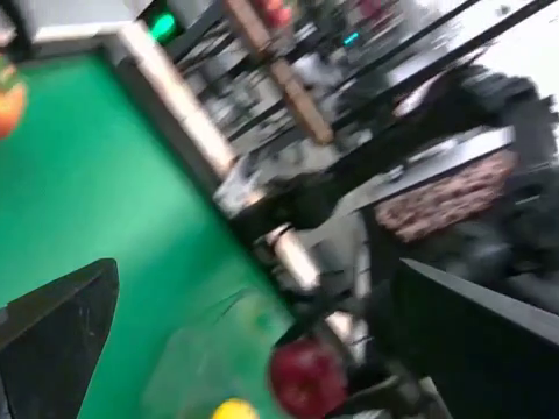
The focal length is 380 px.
### How far are the pincers' tips from the red apple at (306,371)? Measure in mm. A rough figure will do.
~246 mm

